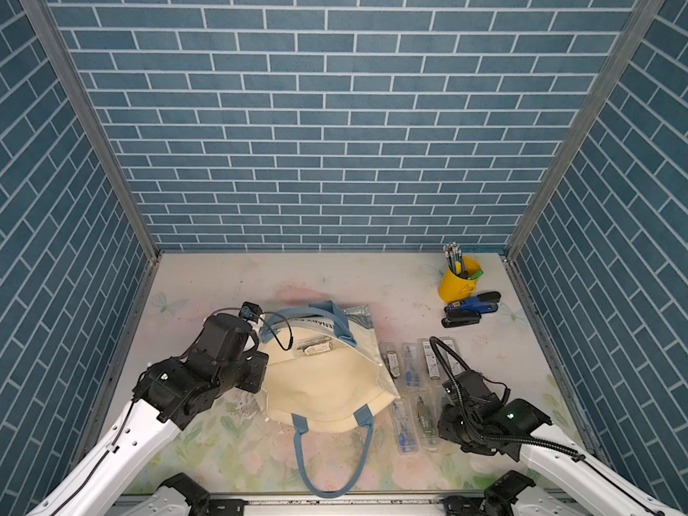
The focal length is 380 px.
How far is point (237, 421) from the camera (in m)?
0.883
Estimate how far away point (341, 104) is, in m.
0.907
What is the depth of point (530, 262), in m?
1.201
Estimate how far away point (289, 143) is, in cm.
99.1
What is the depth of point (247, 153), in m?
1.011
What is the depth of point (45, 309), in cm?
78.1
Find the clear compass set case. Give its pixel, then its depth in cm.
(388, 350), 99.7 cm
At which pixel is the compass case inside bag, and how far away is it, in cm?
(313, 349), 97.0 cm
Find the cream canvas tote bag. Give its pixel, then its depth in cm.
(328, 372), 96.6 cm
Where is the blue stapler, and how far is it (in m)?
(487, 301), 1.072 m
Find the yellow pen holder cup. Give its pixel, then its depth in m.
(453, 288), 1.046 m
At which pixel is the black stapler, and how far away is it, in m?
(454, 317), 1.048 m
